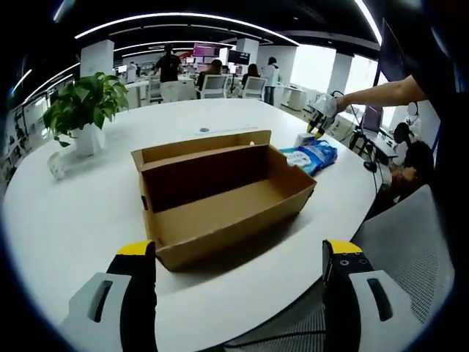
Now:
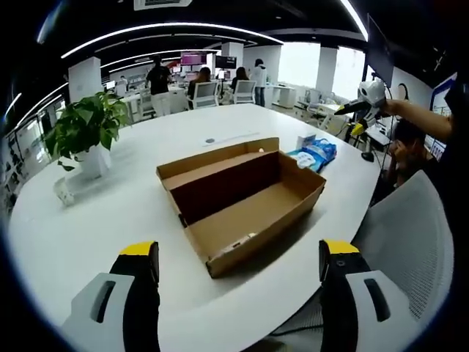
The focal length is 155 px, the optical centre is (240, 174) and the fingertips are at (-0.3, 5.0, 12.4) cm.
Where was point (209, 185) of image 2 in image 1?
[186, 172]
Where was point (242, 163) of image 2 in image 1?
[225, 152]
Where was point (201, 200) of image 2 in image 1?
[175, 186]
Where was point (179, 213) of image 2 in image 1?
[143, 194]
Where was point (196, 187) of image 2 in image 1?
[171, 171]
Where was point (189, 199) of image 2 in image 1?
[161, 183]
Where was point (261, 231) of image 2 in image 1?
[229, 226]
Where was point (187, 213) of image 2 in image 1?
[157, 198]
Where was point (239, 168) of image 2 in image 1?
[220, 157]
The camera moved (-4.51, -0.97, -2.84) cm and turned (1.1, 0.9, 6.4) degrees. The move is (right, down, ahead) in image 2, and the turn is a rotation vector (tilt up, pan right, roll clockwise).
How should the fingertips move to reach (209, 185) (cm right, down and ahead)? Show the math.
Match in image 1: (186, 172)
Lens distortion: too large to triangulate
Depth by eye ≈ 30.9 cm
Right of the camera = (x − centre x) × depth / focal length = (209 − 240) × 30.9 / 155 = -6.2 cm
Down from the camera = (y − centre y) × depth / focal length = (185 − 174) × 30.9 / 155 = 2.2 cm
From the fingertips = (right, down, depth) − fingertips = (-6.2, 2.2, 30.9) − (-0.3, 5.0, 12.4) = (-5.9, -2.8, 18.5) cm
Between the fingers? no
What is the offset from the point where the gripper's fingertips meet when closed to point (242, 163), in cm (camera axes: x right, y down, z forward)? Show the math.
Match in image 1: (225, 152)
Lens distortion: small
With the camera's turn undone = (225, 152) rotated by (-1.1, -0.9, -6.4) degrees = (220, 157)
Disparity in x = 220 − 242 = -22 px
Pixels from centre = 220 − 240 = -20 px
Depth = (focal length × move right − pixels from centre × move ahead) / disparity = (155 × (-4.51) − (-20) × (-2.84)) / (-22) = (-699.05 − 56.8) / (-22) = -755.85 / (-22) = 34.4 cm
Right of the camera ≈ 0.6 cm
Down from the camera ≈ -2.5 cm
From the fingertips = (right, down, depth) − fingertips = (0.6, -2.5, 34.4) − (-0.3, 5.0, 12.4) = (0.9, -7.5, 22.0) cm
Between the fingers? no
